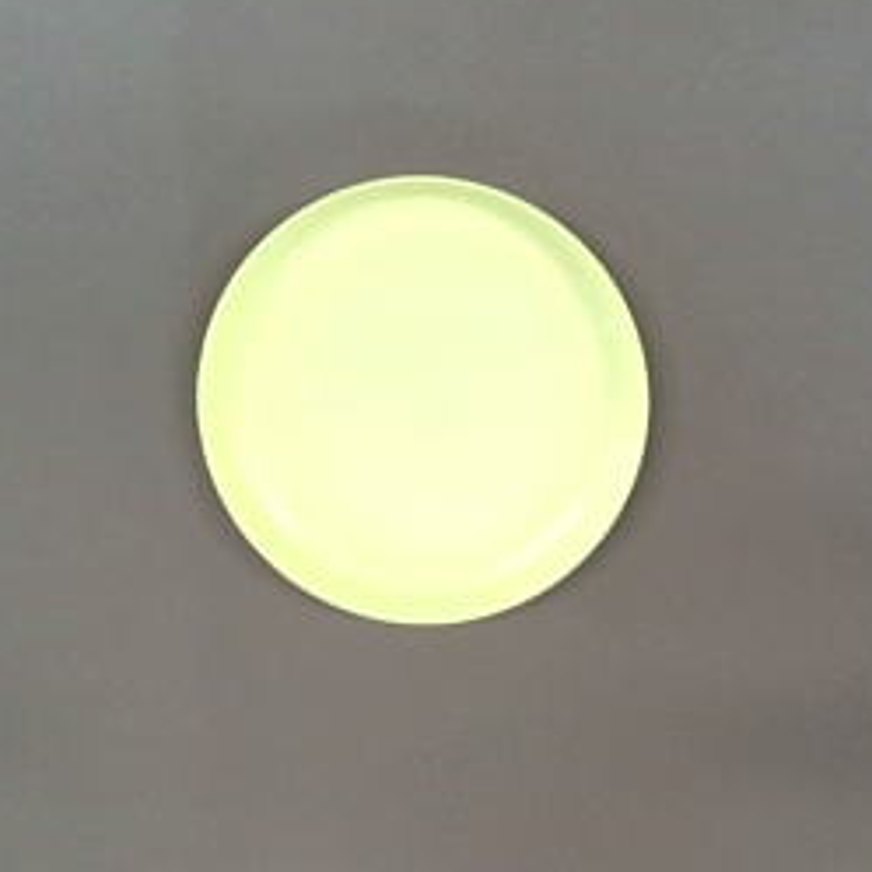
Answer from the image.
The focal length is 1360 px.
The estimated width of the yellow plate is 18 centimetres.
